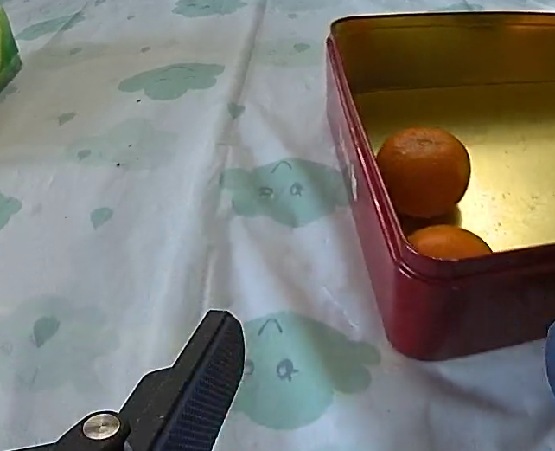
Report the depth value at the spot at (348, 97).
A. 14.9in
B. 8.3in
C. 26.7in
B. 8.3in
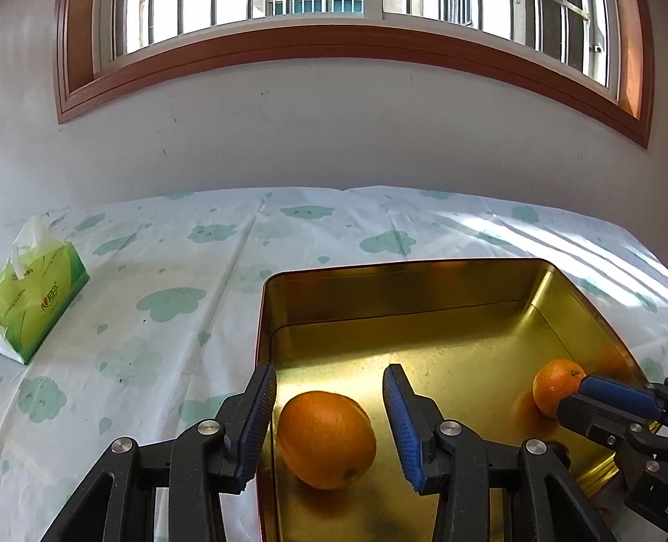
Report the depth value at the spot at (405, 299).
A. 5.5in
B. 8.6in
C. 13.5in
B. 8.6in
